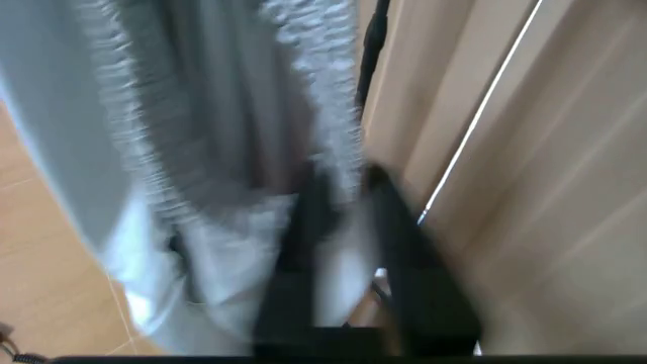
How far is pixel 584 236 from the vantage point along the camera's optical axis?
1.749ft

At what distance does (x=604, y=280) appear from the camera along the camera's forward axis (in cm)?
54.7

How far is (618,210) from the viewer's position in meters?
0.479

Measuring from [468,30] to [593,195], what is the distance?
315mm

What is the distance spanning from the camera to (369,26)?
637 mm

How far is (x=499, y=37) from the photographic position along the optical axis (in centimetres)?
44.6

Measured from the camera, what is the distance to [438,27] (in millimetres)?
504

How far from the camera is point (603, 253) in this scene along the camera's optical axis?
52.5 cm

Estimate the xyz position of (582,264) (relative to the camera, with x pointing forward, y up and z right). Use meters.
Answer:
(0.562, -0.142, 0.454)

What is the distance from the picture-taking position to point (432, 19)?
1.660 ft

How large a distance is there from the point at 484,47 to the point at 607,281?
17.51 inches

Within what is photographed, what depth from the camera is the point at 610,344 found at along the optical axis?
59.6cm

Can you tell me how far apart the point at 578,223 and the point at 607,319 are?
203 millimetres

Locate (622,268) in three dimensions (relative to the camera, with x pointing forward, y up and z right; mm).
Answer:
(517, -137, 482)

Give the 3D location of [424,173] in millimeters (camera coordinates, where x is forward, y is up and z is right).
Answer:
(698, 20, 219)
